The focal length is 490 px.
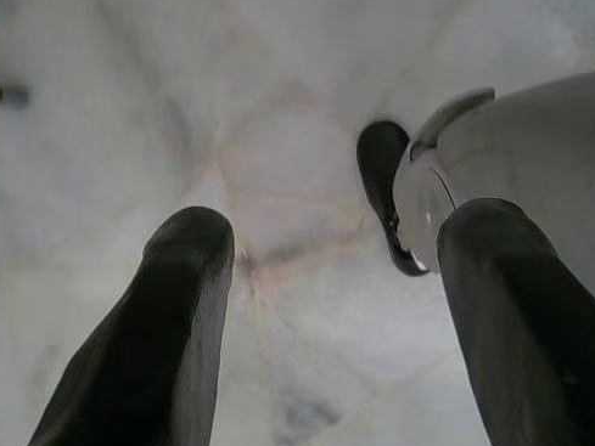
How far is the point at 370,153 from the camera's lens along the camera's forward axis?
0.565 meters

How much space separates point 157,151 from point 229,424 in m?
0.383

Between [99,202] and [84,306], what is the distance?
150 mm

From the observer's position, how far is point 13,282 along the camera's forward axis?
665mm

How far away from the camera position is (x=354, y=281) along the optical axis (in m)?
0.613

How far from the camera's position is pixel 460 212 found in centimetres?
9.7

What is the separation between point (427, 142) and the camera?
304 mm

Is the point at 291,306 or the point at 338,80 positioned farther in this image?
the point at 291,306

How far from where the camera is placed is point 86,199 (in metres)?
0.623

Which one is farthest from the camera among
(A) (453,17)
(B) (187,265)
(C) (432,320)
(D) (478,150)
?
(C) (432,320)

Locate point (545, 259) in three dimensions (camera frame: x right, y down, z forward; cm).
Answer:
(3.9, 0.6, 7.6)

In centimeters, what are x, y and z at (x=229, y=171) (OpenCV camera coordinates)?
(-8.3, -6.2, 59.7)

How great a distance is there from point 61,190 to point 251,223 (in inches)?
9.84

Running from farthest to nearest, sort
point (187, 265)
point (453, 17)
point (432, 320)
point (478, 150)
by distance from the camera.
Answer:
point (432, 320) > point (453, 17) > point (478, 150) > point (187, 265)

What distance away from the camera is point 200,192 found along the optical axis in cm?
60.6

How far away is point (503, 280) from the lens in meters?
0.074

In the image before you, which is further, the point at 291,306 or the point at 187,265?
the point at 291,306

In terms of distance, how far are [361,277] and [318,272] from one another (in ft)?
0.180

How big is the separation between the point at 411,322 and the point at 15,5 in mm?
619

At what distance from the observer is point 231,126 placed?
1.915ft

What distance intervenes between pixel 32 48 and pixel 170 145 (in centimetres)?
20.4

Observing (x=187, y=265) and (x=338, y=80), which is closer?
(x=187, y=265)

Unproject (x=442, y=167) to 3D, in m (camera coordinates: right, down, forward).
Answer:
(0.068, -0.026, 0.227)
